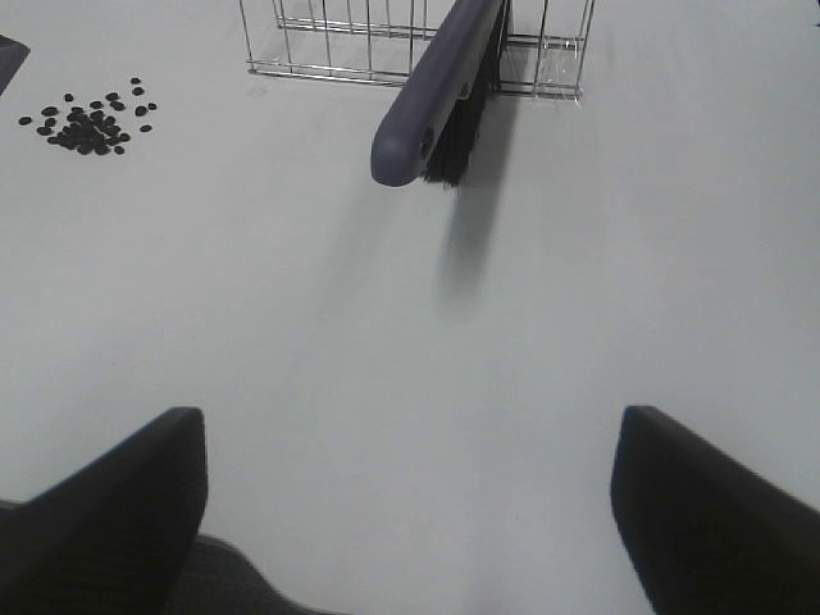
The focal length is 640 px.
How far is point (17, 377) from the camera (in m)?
0.395
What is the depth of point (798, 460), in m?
0.360
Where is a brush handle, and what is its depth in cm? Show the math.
Location: (411, 127)
Edges: (412, 74), (456, 100)
Span in pixels = sqrt((456 - 412)^2 + (100 - 74)^2) = 51 px
True span ≈ 2.9 cm
Distance = focal length * true span / span in pixels = 640 * 2.9 / 51 = 36.4 cm
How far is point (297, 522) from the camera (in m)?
0.340
